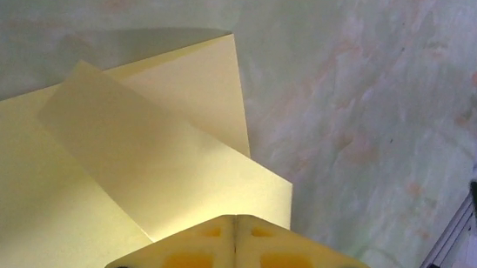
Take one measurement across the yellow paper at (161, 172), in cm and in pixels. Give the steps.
Real size ≈ 3.7 cm
Edge pixels: (133, 220), (191, 125)
Size in pixels = √((191 − 133)² + (220 − 125)²) = 111 px
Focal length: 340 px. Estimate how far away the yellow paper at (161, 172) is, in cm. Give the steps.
Distance from the camera = focal length × real size ÷ size in pixels = 340 × 3.7 ÷ 111 = 11.3 cm
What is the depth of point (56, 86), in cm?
9.3
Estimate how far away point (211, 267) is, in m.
0.072
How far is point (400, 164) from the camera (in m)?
0.296
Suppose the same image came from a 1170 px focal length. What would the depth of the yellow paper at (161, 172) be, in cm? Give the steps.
Distance from the camera = focal length × real size ÷ size in pixels = 1170 × 3.7 ÷ 111 = 39.0 cm
